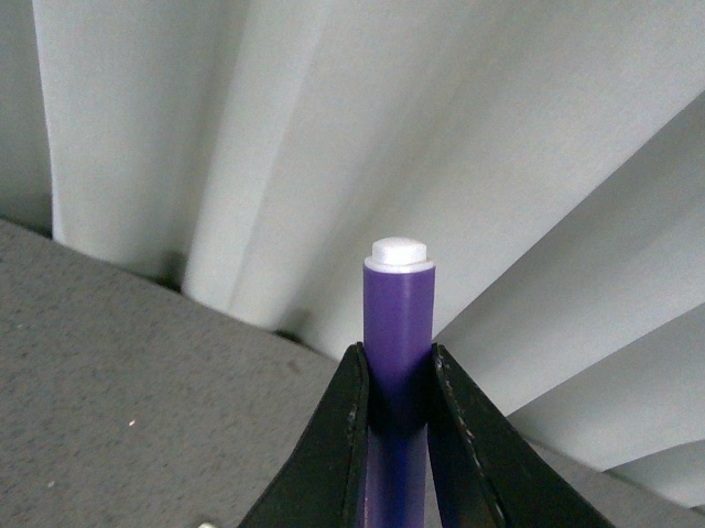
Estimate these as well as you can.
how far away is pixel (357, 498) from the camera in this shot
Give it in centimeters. 6.0cm
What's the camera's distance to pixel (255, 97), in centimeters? 26.5cm
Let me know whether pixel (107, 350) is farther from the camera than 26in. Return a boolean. False
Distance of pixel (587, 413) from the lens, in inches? 18.9in
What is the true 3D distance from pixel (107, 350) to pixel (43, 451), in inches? 3.3in
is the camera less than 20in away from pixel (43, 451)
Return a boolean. True
